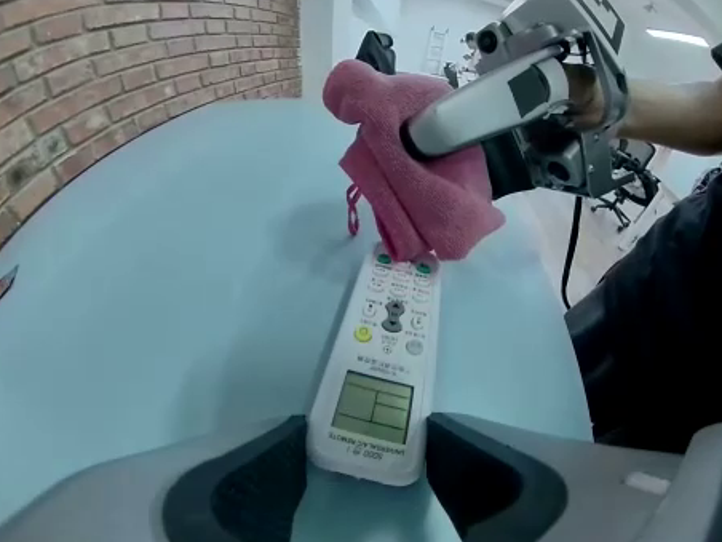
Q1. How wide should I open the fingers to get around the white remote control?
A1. Edge to edge, the white remote control spans 0.047m.

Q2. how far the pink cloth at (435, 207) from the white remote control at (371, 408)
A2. From the pink cloth at (435, 207) to the white remote control at (371, 408) it is 0.101m.

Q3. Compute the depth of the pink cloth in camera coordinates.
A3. In this image, the depth of the pink cloth is roughly 0.116m.

